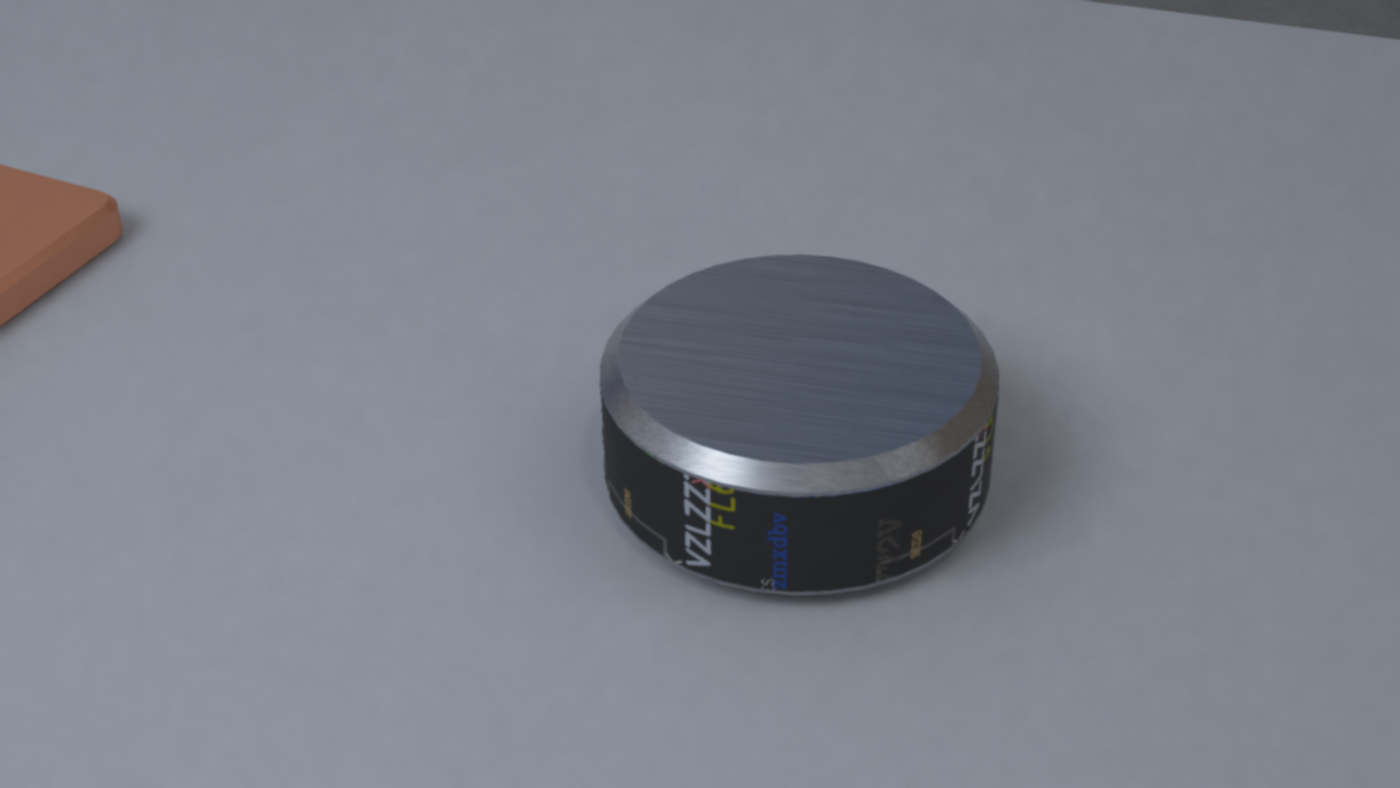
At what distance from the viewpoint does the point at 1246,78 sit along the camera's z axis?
22.91 inches

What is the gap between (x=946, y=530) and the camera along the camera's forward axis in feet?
1.304

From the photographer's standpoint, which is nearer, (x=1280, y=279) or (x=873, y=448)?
(x=873, y=448)

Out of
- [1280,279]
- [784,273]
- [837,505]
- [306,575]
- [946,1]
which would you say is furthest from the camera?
[946,1]

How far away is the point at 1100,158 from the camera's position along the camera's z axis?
0.544m

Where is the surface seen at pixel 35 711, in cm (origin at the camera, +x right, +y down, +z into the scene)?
(-12.9, 6.2, 37.4)

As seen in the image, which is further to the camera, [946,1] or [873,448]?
[946,1]

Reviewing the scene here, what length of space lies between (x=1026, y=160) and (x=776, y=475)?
201 mm

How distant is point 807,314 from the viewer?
0.419 m

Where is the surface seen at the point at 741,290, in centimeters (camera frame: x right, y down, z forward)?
(0.9, -2.3, 42.7)

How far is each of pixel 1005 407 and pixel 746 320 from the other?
0.235 ft

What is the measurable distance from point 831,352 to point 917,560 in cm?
4.8

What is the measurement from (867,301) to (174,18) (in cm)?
30.7

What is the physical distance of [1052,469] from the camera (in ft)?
1.413

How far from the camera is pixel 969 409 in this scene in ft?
1.287

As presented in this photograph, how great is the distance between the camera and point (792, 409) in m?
0.391

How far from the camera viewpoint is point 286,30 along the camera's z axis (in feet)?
2.022

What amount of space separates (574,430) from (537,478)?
19 millimetres

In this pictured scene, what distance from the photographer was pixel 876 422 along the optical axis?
0.387 m

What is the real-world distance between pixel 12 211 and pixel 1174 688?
31.9cm

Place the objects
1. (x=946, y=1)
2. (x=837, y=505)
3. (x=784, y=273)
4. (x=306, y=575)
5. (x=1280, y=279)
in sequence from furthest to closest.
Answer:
(x=946, y=1) > (x=1280, y=279) > (x=784, y=273) > (x=306, y=575) > (x=837, y=505)

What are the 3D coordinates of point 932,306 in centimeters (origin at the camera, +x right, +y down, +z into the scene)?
(5.1, -1.9, 42.1)
